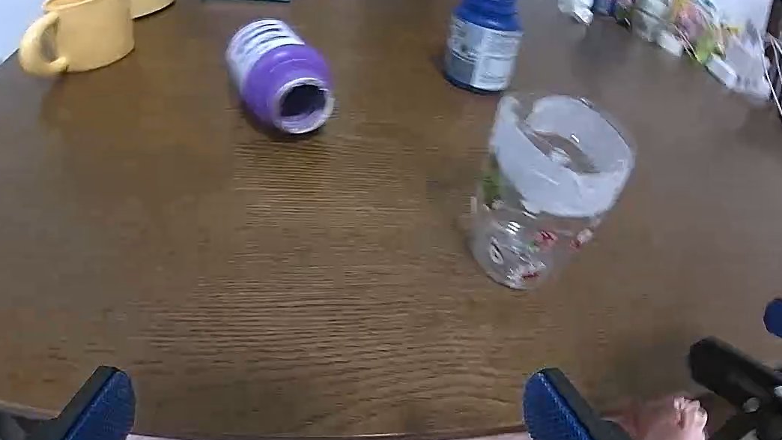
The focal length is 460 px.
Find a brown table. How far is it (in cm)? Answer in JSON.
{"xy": [181, 248], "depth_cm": 24.9}
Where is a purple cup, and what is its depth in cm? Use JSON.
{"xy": [282, 76], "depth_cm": 29.4}
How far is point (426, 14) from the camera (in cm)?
55.3
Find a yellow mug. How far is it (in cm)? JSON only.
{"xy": [84, 27], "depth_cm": 37.5}
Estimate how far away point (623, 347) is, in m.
0.214
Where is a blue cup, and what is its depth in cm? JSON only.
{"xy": [481, 38], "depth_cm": 35.8}
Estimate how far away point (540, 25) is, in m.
0.590
